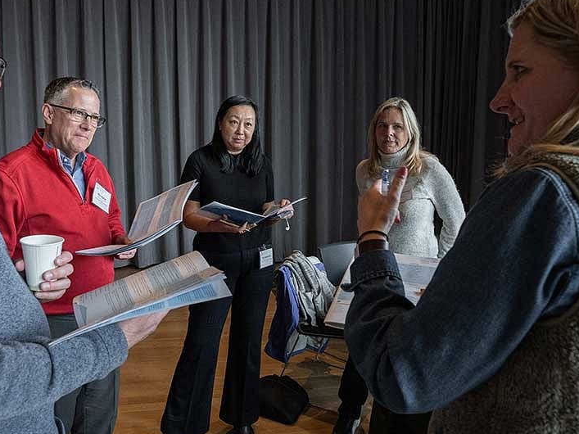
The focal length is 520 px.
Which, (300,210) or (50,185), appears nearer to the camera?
(50,185)

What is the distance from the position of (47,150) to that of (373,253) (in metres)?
1.35

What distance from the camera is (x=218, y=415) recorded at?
276cm

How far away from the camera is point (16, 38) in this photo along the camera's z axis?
4739mm

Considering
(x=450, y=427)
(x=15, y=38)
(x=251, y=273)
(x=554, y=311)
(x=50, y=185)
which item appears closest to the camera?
(x=554, y=311)

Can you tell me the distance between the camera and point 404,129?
2559 millimetres

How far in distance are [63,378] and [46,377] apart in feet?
0.09

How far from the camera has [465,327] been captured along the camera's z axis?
704 millimetres

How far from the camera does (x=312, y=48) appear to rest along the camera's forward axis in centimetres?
546

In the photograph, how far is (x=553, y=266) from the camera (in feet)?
2.18

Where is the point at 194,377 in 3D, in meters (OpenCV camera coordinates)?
(-0.43, 0.72, 2.33)

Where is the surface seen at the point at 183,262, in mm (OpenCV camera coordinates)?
(-240, 102, 1170)

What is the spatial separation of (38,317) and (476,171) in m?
4.18

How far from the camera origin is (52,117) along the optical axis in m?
1.88

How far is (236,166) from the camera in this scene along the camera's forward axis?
2516 millimetres

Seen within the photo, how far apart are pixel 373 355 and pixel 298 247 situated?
4857mm

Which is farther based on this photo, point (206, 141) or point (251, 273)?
point (206, 141)

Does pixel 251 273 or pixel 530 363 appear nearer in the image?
pixel 530 363

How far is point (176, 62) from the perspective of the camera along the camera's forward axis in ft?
16.9

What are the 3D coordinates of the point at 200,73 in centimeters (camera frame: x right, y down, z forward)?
(-91, -146, 523)

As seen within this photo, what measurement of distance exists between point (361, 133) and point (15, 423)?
16.6 ft

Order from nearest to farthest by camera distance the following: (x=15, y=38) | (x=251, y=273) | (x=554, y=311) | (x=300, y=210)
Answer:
1. (x=554, y=311)
2. (x=251, y=273)
3. (x=15, y=38)
4. (x=300, y=210)

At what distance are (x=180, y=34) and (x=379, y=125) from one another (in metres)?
3.22
